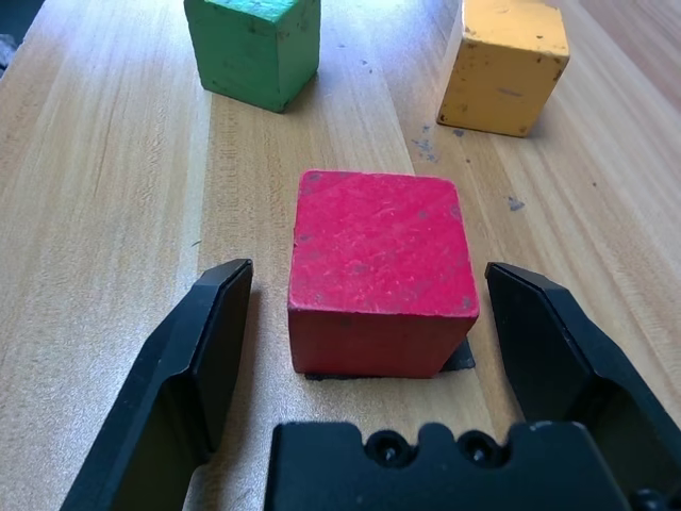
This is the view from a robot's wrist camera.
Query: If a robot correctly reported which side of the yellow block near (507, 58) the red block near (384, 297) is on, what did it report, left or right?
Result: Left.
Query: If a tool sweeps the red block near (384, 297) leftward in the camera image, does the red block near (384, 297) get closer to the green block near (256, 48)?
Result: Yes.
Query: Reading this photo right to left, which comes first, the yellow block near (507, 58) or the green block near (256, 48)?
Result: The yellow block.
